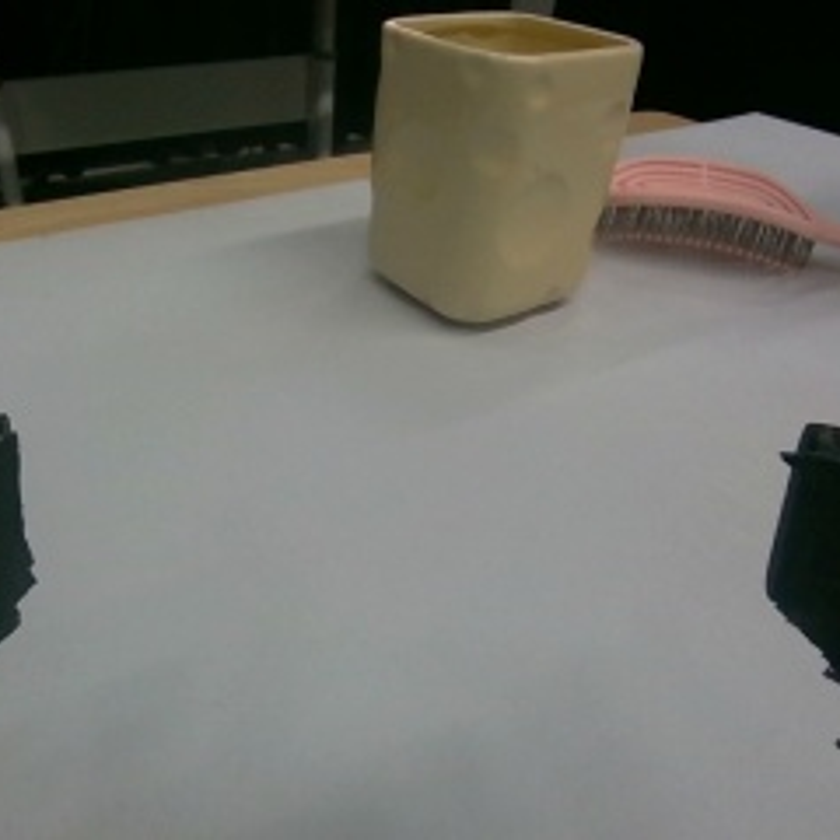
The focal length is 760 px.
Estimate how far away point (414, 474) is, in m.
0.254
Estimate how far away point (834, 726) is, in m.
0.185
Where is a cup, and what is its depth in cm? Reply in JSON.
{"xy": [502, 85], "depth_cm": 26.7}
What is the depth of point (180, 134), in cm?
176.3
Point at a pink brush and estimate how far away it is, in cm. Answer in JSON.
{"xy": [687, 201], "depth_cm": 38.2}
